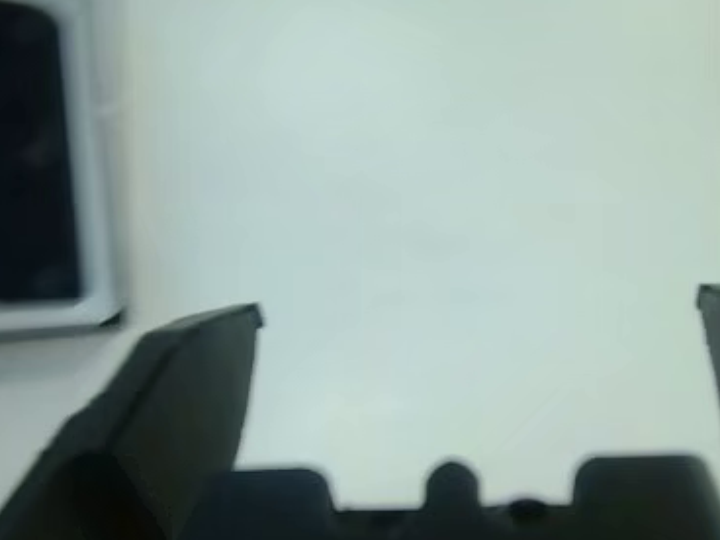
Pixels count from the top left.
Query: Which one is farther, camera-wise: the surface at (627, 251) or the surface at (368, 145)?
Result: the surface at (627, 251)
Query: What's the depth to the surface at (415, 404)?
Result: 28.2 centimetres
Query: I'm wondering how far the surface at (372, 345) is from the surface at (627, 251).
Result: 23.0 centimetres
